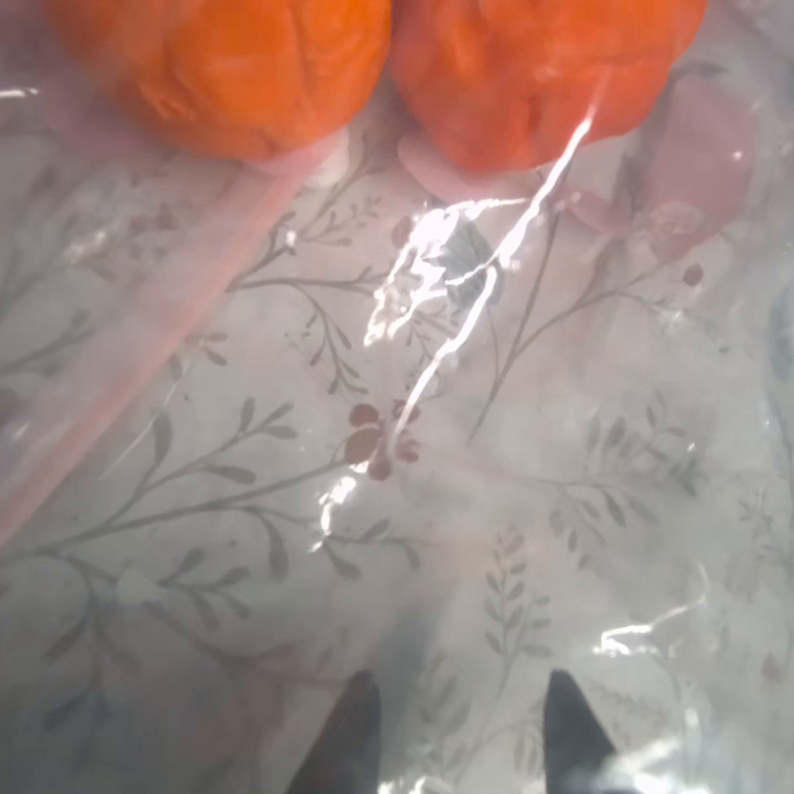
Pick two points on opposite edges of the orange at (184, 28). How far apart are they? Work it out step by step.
Physical span ≈ 5.6 cm
Endpoints: (56, 28), (390, 28)
Span in pixels = 390 - 56 = 334 px
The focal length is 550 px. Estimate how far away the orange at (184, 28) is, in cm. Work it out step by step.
Distance = focal length * physical span / span in pixels = 550 * 5.6 / 334 = 9.2 cm
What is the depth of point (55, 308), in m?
0.116
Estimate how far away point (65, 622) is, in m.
0.107
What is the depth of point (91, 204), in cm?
12.2
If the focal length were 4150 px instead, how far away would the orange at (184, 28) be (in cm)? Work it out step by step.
Distance = focal length * physical span / span in pixels = 4150 * 5.6 / 334 = 69.6 cm
